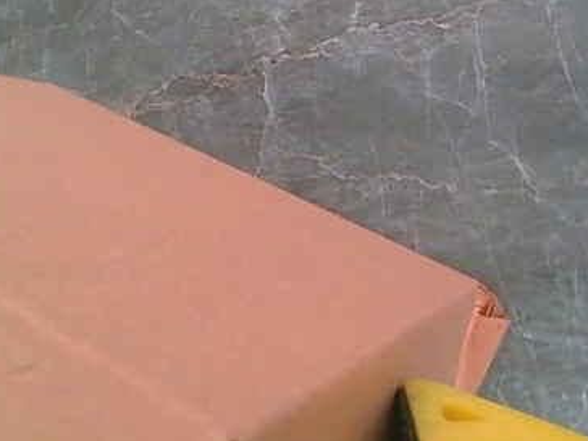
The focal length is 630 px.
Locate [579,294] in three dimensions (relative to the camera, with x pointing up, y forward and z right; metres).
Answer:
(-0.020, 0.165, 0.077)

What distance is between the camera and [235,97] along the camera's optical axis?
0.214m

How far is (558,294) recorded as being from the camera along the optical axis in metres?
0.167

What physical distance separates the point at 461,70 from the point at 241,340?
13.4cm

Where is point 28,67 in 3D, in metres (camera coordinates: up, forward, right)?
(0.061, 0.252, -0.104)

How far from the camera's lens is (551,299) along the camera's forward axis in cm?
16.8

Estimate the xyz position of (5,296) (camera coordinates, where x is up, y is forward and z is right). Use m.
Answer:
(-0.008, 0.075, -0.033)

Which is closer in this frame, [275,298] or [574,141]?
[275,298]

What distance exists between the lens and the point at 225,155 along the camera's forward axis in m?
0.212

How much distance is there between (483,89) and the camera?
7.15 inches

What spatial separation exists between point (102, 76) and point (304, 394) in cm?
19.4

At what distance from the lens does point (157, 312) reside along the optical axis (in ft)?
0.265

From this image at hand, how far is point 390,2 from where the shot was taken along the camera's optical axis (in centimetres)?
19.7

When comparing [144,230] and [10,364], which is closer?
[10,364]

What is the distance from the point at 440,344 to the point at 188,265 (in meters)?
0.047

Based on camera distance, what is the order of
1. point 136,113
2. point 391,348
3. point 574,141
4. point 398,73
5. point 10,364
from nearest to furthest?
point 10,364
point 391,348
point 574,141
point 398,73
point 136,113

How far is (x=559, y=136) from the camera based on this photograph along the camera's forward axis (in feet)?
0.564

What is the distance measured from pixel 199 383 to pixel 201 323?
0.012 m

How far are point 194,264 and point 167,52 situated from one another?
150mm

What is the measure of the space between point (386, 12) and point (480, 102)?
0.044 meters

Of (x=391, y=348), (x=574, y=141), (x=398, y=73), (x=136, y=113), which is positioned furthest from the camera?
(x=136, y=113)

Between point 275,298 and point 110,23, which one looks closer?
point 275,298

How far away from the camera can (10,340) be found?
0.227 feet
